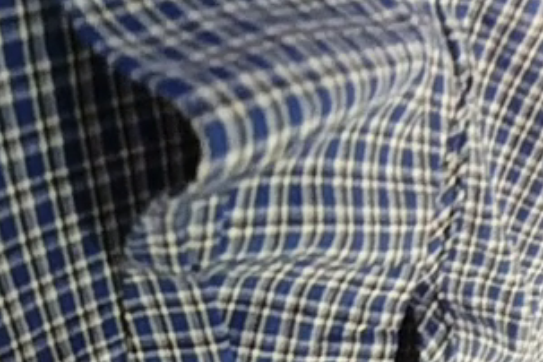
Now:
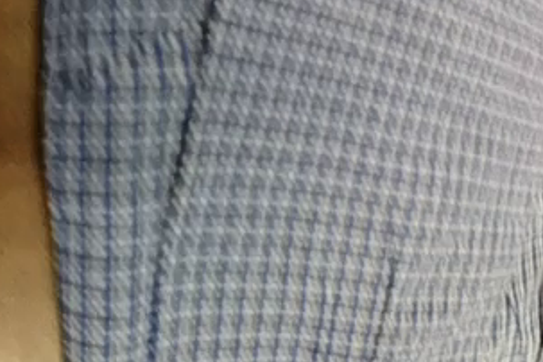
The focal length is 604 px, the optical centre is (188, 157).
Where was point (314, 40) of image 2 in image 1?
out of view
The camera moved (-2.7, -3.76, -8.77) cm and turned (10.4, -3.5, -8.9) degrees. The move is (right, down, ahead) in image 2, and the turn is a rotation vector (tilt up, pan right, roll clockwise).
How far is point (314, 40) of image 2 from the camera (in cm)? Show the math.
Match in image 1: out of view, so can't triangulate
Estimated depth ≈ 17.9 cm
